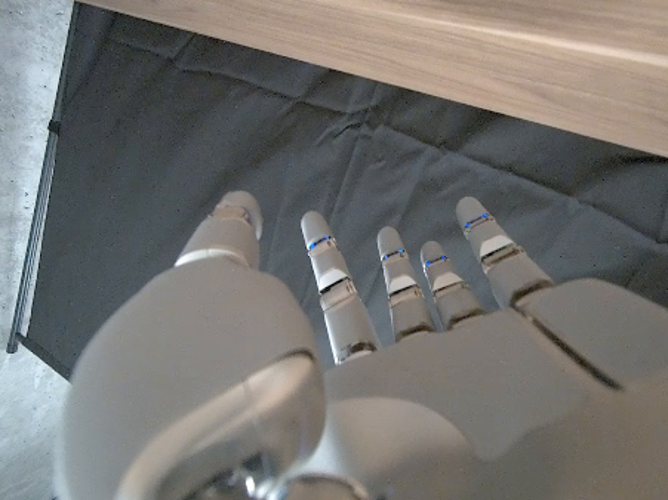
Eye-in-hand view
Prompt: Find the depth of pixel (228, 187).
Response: Around 61.8 cm

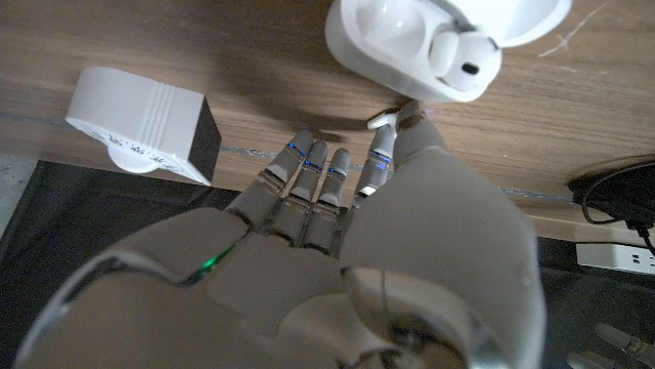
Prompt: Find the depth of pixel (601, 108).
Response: Around 11.7 cm

